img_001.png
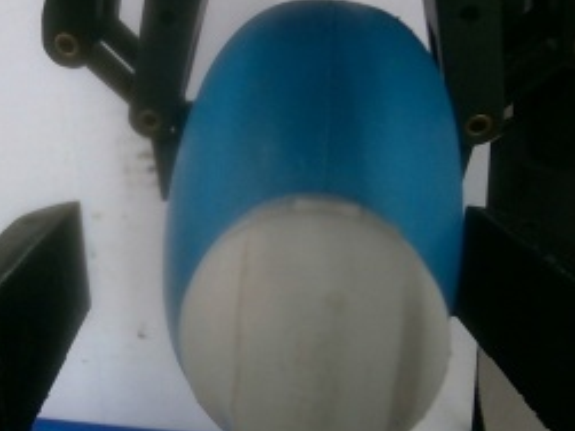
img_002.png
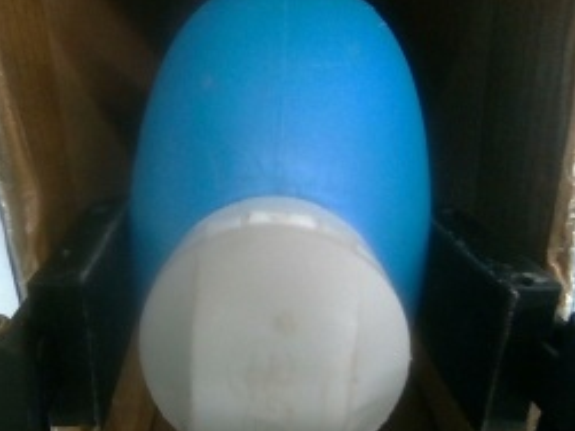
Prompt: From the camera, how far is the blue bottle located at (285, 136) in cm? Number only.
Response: 8

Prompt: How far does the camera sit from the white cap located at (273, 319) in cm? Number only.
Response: 6

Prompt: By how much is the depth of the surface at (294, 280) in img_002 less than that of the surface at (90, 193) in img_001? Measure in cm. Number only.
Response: 31

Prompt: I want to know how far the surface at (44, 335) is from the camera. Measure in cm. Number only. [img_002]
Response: 7

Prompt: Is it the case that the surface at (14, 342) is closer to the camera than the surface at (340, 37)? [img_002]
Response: Yes

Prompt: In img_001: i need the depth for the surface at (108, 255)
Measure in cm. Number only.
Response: 38

